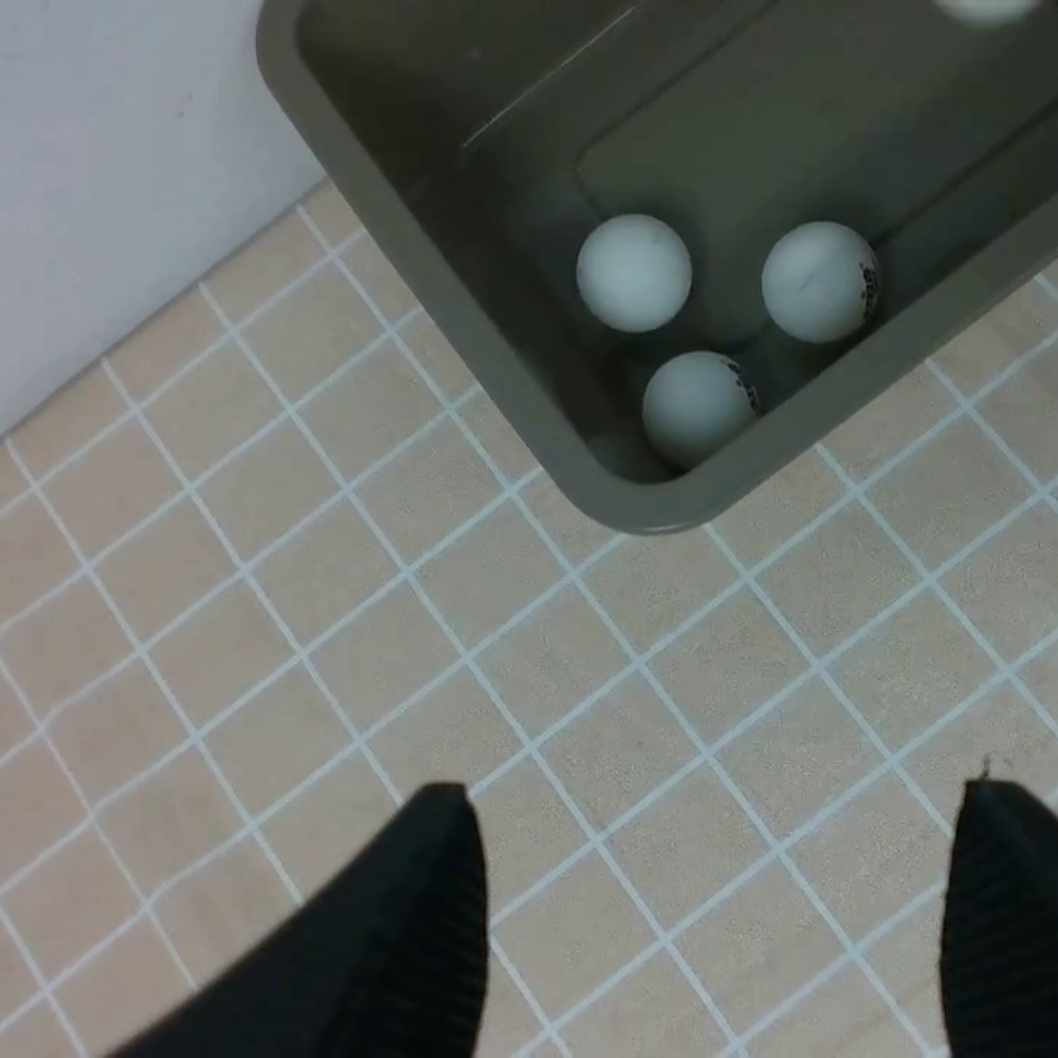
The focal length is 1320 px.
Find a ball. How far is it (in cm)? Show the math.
Position in the image: (637, 262)
Endpoints: (634, 215), (634, 332)
Apparent size = 332 − 215 = 117 px
True size ≈ 3.9 cm
Depth = focal length × true size / apparent size = 1320 × 3.9 / 117 = 44.0 cm
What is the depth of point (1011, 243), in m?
0.369
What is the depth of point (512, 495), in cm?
47.5
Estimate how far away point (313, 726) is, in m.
0.471
